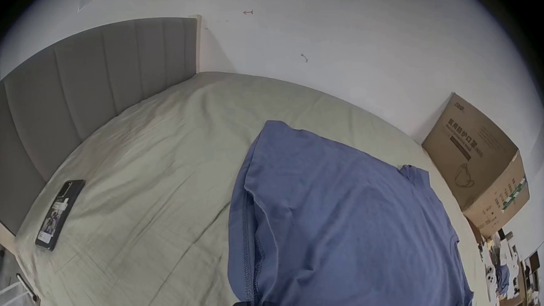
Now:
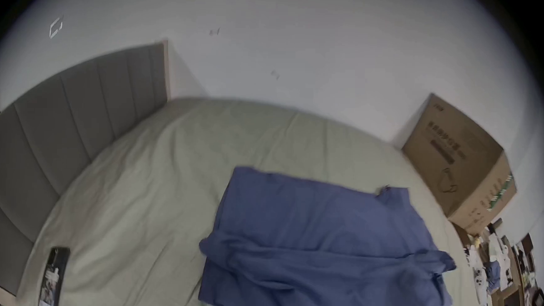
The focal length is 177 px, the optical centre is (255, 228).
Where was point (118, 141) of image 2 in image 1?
[147, 99]
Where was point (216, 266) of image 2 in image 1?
[245, 193]
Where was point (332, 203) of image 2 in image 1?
[359, 164]
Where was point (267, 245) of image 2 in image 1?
[298, 183]
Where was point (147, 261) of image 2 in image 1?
[170, 185]
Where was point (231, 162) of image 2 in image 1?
[263, 118]
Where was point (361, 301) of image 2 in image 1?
[390, 254]
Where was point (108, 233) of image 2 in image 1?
[132, 164]
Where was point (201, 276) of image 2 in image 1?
[228, 201]
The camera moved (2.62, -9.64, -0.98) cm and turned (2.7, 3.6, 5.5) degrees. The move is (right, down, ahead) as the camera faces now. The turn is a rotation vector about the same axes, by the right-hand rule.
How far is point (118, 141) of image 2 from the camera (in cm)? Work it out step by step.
Same point in image 1: (147, 99)
Lens distortion: too large to triangulate
Estimated depth ≈ 45.7 cm
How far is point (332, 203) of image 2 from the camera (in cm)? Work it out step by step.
Same point in image 1: (359, 164)
Lens distortion: too large to triangulate
Estimated depth ≈ 38.8 cm
